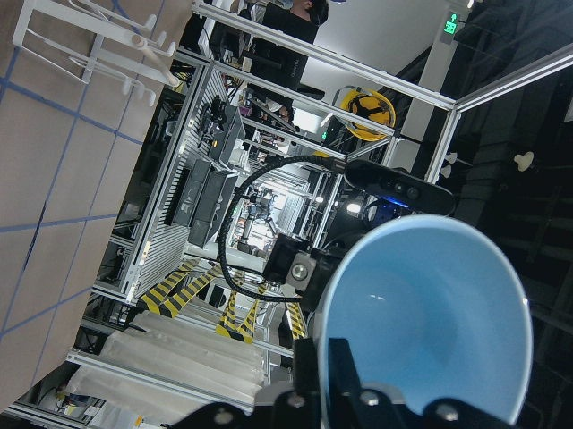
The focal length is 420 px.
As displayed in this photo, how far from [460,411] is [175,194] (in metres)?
1.988

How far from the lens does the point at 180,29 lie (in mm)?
1257

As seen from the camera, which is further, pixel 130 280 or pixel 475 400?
pixel 130 280

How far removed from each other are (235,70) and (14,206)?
129.0 cm

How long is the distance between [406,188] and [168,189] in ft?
5.466

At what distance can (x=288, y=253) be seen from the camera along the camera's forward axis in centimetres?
23.4

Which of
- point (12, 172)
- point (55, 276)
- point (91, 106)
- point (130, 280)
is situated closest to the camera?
point (12, 172)

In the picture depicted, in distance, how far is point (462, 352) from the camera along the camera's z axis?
0.184m

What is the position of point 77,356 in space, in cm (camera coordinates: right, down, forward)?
(-68.9, 45.7, 135.0)

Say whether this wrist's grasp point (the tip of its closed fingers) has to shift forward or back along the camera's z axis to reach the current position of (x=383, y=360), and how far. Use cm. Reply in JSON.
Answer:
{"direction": "forward", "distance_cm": 3.9}

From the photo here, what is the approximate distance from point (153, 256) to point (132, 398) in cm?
79.6

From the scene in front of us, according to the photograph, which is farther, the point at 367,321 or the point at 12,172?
the point at 12,172

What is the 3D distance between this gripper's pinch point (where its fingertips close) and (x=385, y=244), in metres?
0.061

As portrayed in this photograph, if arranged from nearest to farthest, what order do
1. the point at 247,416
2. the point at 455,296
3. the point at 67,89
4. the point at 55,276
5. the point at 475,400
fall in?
the point at 247,416 → the point at 475,400 → the point at 455,296 → the point at 67,89 → the point at 55,276

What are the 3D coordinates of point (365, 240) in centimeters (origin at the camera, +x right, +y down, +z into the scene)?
(3.0, 1.0, 16.4)

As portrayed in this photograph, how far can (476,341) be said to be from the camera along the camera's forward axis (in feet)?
0.593

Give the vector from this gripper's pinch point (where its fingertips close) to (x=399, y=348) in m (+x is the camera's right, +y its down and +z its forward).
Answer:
(0.041, 0.006, 0.040)

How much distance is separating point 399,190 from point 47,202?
2.610 ft

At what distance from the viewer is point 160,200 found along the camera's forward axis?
1.791 metres

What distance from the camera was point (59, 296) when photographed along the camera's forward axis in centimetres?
108.6

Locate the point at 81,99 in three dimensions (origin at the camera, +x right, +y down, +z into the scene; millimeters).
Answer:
(-420, -236, 838)

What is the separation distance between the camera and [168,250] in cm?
230.5

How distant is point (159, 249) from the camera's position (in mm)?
2094

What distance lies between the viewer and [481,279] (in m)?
0.179

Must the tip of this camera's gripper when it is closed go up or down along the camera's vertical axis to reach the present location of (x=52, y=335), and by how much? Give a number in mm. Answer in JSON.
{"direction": "down", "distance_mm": 271}

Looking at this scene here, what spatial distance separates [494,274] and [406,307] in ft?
0.157

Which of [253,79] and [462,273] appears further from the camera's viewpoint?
[253,79]
